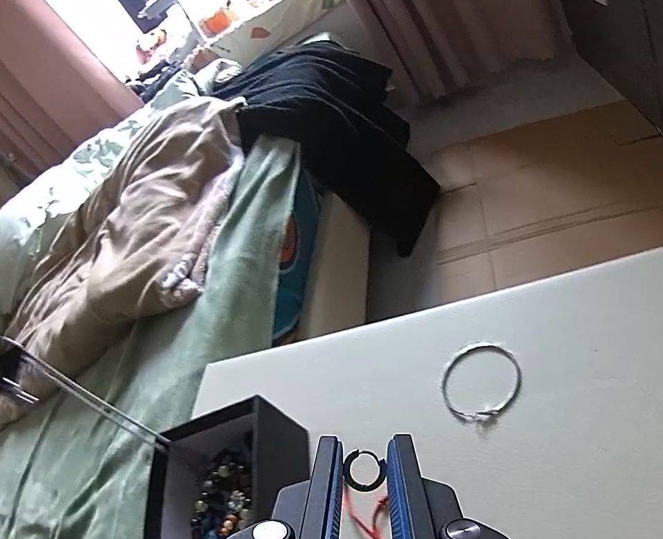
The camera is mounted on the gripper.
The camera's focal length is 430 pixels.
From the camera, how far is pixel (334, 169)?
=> About 88.9 cm.
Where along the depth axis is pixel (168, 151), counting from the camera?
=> About 76.8 cm.
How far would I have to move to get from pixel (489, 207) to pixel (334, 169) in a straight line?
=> I get 40.8 cm.
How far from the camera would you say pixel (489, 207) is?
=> Roughly 101.8 cm.
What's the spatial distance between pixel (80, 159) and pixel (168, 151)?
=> They're about 90.1 cm apart.
